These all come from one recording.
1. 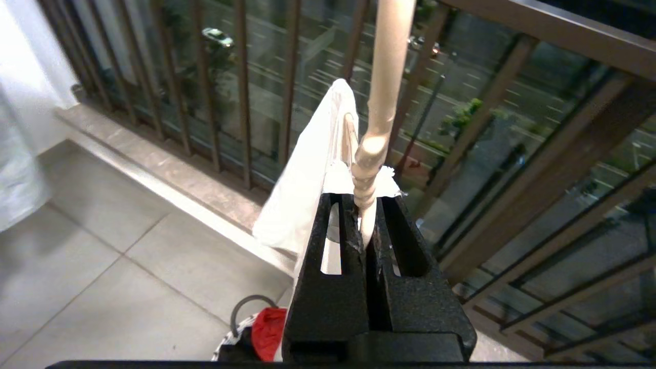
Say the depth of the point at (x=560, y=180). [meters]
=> Close to 0.584m.
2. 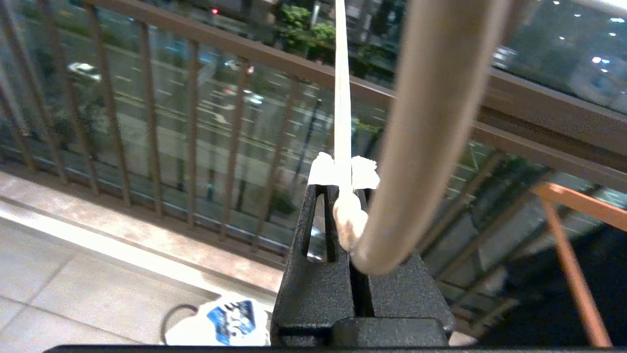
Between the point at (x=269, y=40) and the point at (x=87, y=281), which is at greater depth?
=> The point at (x=87, y=281) is further.
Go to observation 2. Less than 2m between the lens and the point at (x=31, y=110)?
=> Yes.
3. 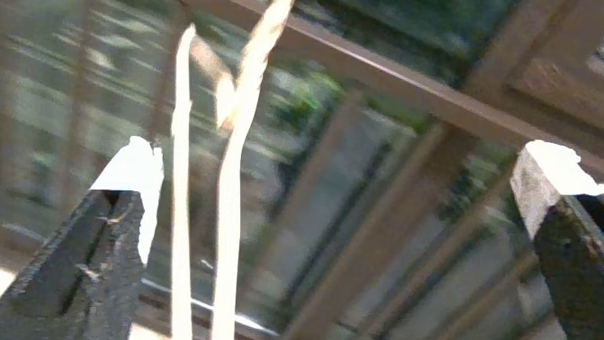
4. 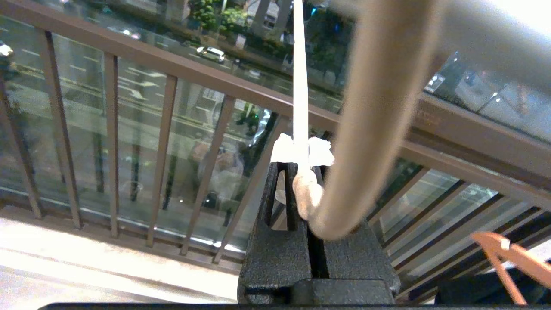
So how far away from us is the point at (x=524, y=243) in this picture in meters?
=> It's roughly 0.835m from the lens.
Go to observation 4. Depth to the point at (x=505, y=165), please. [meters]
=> Looks like 0.669m.
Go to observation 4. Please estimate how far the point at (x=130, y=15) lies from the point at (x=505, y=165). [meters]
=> About 0.914m.
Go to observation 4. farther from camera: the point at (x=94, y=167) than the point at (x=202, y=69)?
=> Yes.
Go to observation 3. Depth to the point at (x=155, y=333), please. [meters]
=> Looks like 1.166m.
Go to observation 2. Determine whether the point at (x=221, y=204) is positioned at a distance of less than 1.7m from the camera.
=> Yes.
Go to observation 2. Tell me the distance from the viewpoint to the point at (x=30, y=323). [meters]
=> The depth is 1.192m.
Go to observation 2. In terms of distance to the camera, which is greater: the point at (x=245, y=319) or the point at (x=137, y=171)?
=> It's the point at (x=137, y=171).
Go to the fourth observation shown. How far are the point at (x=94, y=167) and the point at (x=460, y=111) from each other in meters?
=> Roughly 0.999m in a straight line.
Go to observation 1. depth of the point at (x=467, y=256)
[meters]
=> The point at (x=467, y=256) sits about 0.816m away.
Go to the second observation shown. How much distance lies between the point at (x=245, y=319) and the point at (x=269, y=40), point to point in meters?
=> It comes to 0.757m.
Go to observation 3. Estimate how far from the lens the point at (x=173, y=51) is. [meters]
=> Maybe 0.759m.
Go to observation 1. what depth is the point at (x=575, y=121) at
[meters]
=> I'd say 0.506m.
